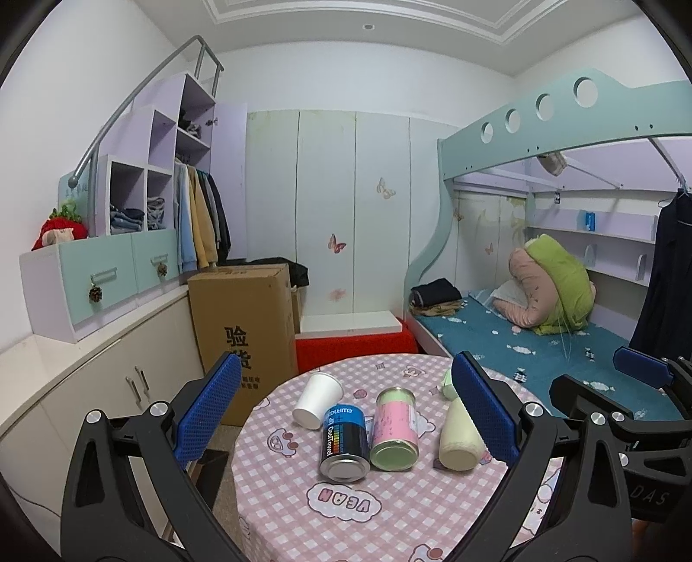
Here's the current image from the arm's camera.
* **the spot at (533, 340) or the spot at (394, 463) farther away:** The spot at (533, 340)
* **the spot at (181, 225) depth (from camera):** 3.6 feet
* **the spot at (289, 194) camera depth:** 5.5 feet
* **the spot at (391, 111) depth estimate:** 5.4 feet
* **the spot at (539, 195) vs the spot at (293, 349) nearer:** The spot at (293, 349)
